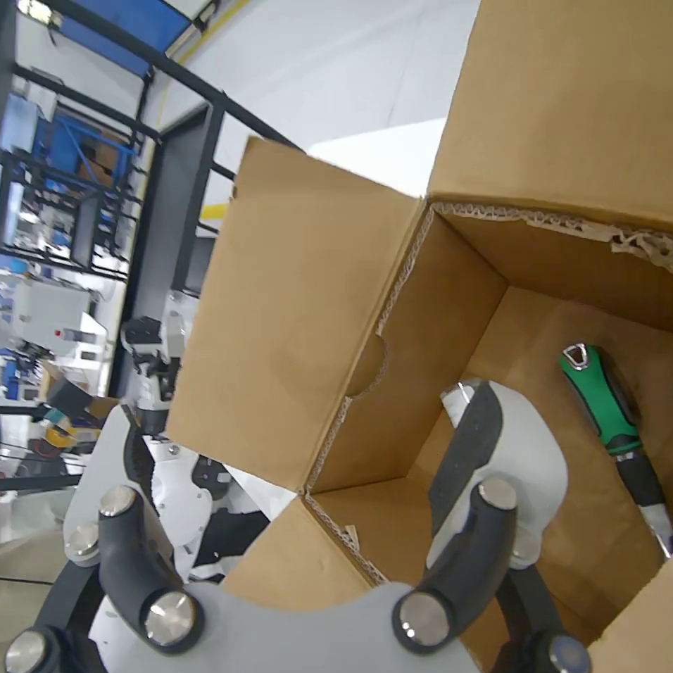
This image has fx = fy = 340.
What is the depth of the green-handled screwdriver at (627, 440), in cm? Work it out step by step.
Actual span ≈ 14.0 cm
Opposite edges: (575, 343), (671, 522)
Span in the image = √((671 - 575)² + (522 - 343)²) = 203 px
Depth = focal length × actual span / span in the image = 340 × 14.0 / 203 = 23.4 cm
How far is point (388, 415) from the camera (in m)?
0.303
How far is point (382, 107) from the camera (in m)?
1.247
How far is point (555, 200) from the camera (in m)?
0.155
